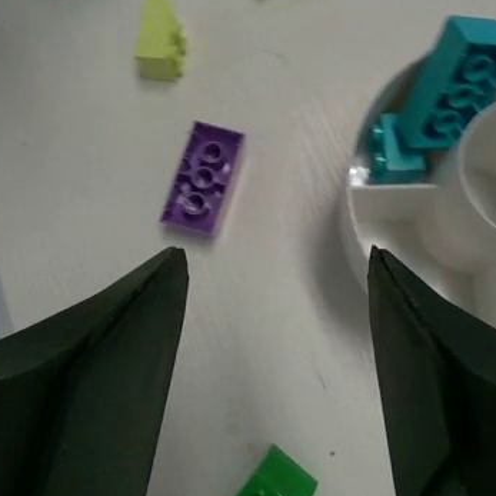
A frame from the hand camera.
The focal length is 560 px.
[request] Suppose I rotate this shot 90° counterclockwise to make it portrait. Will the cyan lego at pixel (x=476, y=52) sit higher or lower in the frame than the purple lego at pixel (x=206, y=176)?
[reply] higher
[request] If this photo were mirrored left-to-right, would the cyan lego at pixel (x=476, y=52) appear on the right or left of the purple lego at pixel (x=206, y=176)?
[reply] left
